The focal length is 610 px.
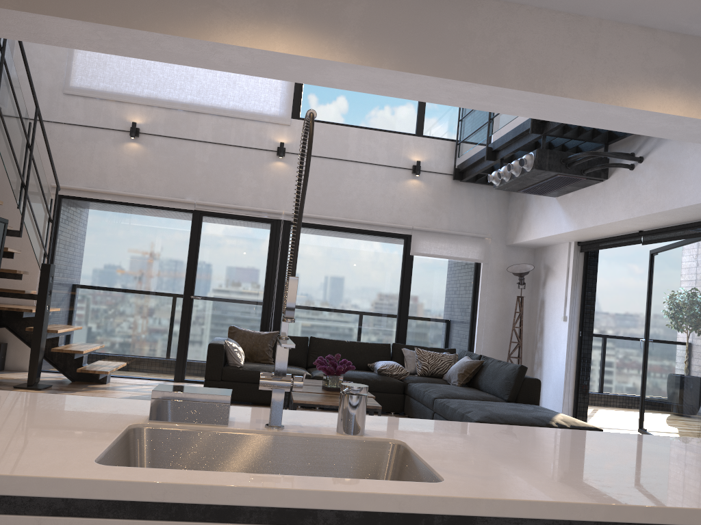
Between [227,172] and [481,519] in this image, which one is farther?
[227,172]

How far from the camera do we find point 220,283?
730cm

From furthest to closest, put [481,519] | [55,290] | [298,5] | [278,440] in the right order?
[55,290] > [298,5] > [278,440] > [481,519]

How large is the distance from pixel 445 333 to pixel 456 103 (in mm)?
4742

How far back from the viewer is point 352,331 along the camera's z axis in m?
7.52

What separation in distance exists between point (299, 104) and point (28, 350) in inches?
168

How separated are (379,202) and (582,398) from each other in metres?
3.30

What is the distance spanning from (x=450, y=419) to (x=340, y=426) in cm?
337

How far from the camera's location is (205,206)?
23.7 feet

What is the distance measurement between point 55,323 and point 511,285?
5.52 meters

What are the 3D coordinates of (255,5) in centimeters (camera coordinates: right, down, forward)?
(-45, -126, 287)

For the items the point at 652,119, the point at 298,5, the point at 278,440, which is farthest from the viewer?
the point at 652,119

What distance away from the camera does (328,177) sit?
748 centimetres

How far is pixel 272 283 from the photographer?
24.1 feet

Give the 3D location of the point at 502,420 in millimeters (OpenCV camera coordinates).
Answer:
(1096, 1073, 4388)

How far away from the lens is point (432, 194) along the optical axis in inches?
302

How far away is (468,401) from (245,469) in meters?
3.77

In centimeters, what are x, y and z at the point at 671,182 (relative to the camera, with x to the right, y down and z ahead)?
(251, -70, 474)

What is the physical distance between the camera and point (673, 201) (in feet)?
15.4

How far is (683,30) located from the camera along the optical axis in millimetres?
3188

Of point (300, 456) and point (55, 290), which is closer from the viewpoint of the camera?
point (300, 456)

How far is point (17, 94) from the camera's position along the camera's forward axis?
500cm

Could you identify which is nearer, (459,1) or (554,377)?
(459,1)
